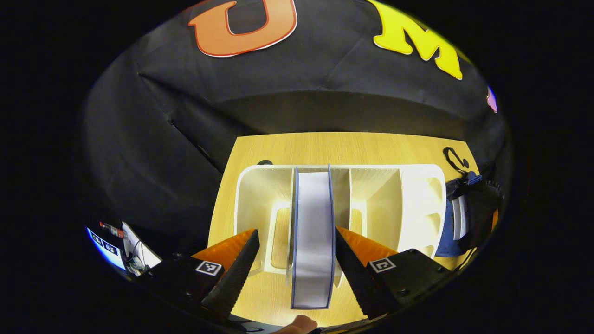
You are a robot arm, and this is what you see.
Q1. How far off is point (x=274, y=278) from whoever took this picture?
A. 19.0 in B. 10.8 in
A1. B. 10.8 in

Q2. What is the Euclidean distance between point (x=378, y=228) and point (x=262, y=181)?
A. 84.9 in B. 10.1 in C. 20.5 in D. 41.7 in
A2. B. 10.1 in

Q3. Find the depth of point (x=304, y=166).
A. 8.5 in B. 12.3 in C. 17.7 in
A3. A. 8.5 in

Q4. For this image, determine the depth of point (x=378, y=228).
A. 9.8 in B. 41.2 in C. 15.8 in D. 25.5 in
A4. A. 9.8 in

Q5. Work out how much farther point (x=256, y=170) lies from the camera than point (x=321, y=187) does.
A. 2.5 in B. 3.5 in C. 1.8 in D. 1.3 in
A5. B. 3.5 in

